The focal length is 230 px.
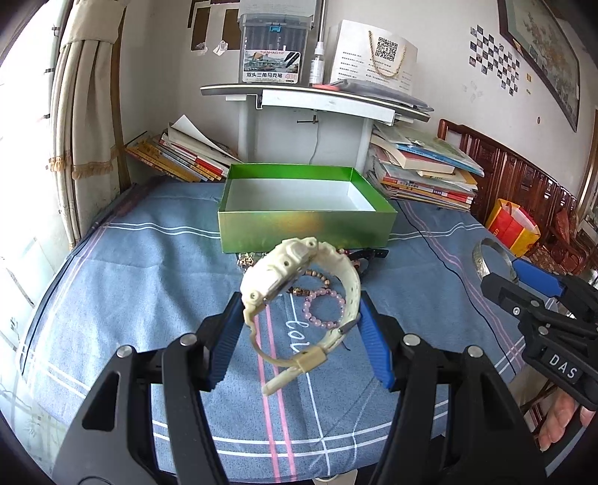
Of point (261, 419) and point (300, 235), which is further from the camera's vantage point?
point (300, 235)

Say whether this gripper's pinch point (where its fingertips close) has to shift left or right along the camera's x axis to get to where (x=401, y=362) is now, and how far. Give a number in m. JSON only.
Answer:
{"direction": "right", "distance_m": 0.034}

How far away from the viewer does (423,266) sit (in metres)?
0.35

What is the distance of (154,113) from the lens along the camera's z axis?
513 millimetres

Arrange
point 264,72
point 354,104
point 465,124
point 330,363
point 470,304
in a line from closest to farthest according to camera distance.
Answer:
point 330,363
point 470,304
point 354,104
point 264,72
point 465,124

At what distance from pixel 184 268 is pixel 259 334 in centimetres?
15.0

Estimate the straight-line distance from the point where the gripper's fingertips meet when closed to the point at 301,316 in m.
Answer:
0.14

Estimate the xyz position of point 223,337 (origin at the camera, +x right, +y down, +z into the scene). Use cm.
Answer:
(-2.8, 3.7, 7.5)

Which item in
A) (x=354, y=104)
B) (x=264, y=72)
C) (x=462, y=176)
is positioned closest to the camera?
(x=354, y=104)

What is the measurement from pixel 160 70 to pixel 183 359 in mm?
737

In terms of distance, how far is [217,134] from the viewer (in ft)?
1.97

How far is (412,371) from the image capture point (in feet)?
0.18

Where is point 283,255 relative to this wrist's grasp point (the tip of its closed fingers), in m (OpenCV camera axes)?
(-0.007, -0.026, -0.026)

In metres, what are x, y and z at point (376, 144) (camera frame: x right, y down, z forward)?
(0.220, -0.259, 0.587)

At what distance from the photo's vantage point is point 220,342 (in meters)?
0.07

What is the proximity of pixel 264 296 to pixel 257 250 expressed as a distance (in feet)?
0.81

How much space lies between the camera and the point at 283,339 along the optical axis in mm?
234

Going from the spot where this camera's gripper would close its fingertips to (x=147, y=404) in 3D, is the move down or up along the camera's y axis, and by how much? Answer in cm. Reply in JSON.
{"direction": "down", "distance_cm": 1.9}

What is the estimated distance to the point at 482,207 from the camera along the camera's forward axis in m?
0.85

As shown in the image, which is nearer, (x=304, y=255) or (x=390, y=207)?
(x=304, y=255)

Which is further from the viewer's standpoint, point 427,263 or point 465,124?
point 465,124

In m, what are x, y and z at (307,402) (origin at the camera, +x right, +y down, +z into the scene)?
(0.009, 0.157, 0.176)

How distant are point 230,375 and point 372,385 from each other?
0.14 m

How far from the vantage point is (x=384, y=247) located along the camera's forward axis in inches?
15.34

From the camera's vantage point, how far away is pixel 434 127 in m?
0.66

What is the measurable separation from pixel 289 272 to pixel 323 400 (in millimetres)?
163

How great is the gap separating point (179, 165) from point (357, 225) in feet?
1.45
